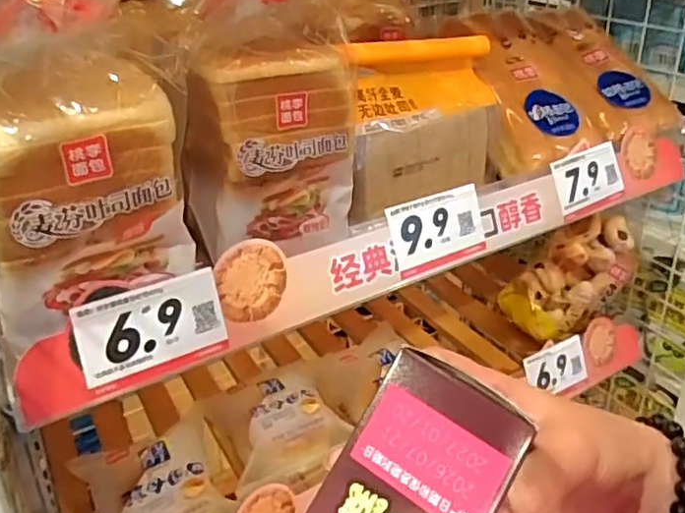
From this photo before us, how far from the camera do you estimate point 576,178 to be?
0.598 metres

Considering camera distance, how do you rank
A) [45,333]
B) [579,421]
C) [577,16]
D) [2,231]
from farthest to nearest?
1. [577,16]
2. [45,333]
3. [2,231]
4. [579,421]

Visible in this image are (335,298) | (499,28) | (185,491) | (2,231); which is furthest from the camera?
(499,28)

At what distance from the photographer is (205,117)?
0.474m

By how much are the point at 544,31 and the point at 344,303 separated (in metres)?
0.430

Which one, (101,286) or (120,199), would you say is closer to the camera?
(120,199)

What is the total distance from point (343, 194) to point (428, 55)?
0.157 meters

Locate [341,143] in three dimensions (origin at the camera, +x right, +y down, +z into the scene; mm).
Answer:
(-1, -88, 475)

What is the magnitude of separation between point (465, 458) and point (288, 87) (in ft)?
1.022

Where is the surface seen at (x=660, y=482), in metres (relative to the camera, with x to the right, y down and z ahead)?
(0.149, 0.104, 0.307)

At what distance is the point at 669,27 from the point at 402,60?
1.238ft

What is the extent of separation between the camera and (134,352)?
0.417 m

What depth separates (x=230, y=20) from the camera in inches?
17.35

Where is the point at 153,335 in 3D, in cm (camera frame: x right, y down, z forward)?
(-12.5, 5.0, 42.2)

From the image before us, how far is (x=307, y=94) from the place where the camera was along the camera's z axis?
1.468 ft

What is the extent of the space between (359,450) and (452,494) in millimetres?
31

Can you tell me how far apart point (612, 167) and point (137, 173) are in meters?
0.470

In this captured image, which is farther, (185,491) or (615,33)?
(615,33)

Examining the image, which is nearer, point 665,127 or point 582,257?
point 665,127

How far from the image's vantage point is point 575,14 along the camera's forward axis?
2.385ft

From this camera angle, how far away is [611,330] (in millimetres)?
782

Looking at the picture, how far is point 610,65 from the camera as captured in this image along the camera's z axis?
0.691m

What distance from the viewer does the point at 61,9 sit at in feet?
1.014
